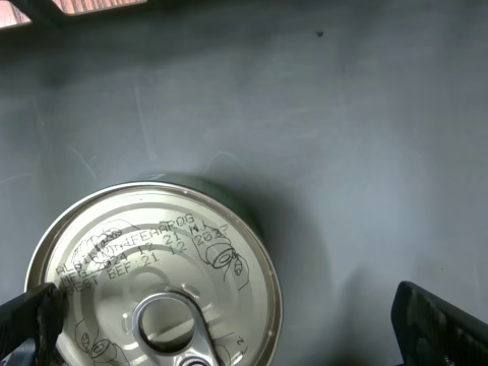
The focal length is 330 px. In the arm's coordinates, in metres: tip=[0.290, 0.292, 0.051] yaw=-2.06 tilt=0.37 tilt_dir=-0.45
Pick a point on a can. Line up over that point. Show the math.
Can: at (149, 238)
Going straight down, the gripper lands at: (224, 298)
Offset right in the picture ≈ -0.022 m
Offset up in the picture ≈ 0.018 m
Picture right, in the arm's axes = (cos(yaw), sin(yaw)) = (cos(-2.06), sin(-2.06)) = (-0.470, -0.883)
Picture up, in the arm's axes = (-sin(yaw), cos(yaw)) = (0.883, -0.470)
Move = offset right × picture right + offset up × picture up = -0.022 × (-0.470, -0.883) + 0.018 × (0.883, -0.470) = (0.026, 0.011) m
New position = tip + move = (0.290, 0.292) + (0.026, 0.011) = (0.316, 0.303) m
Distance to move = √(0.026² + 0.011²) = 0.028 m
Lined up already (within 0.02 m)? 0.028 ≥ 0.02, so no
